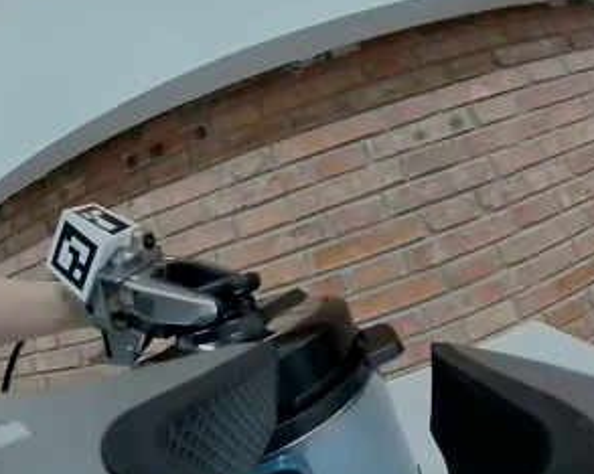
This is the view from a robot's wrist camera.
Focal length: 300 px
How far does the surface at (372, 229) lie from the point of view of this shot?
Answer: 58.9 centimetres
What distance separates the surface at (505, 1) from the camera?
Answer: 45.9 centimetres
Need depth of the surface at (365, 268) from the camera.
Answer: 59.1 centimetres
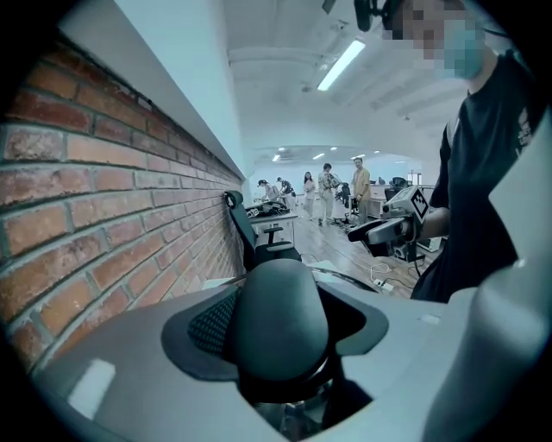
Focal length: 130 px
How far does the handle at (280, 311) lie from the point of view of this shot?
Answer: 7.5 centimetres
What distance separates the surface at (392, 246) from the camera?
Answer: 24.6 centimetres
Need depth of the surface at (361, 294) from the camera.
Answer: 7.1 centimetres
